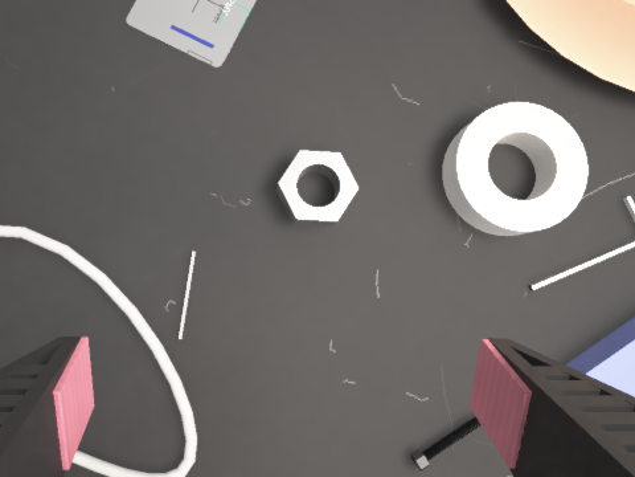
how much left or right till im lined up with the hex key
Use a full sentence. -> Taken left-right from the claw, the hex key is located 16.6 cm to the right.
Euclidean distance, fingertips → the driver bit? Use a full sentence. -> From the fingertips, the distance to the driver bit comes to 15.7 cm.
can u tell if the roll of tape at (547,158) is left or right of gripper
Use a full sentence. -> With the gripper as reference, the roll of tape sits to the right.
